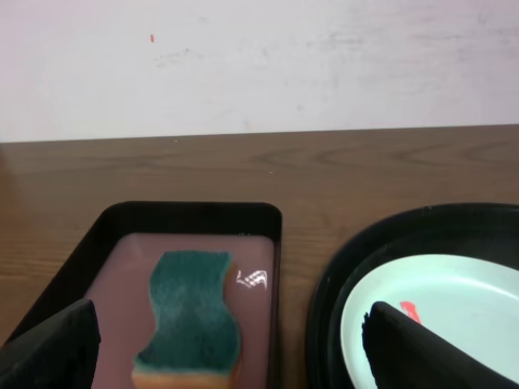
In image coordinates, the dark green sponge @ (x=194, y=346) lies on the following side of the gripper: left.
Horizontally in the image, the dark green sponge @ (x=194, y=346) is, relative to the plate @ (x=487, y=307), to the left.
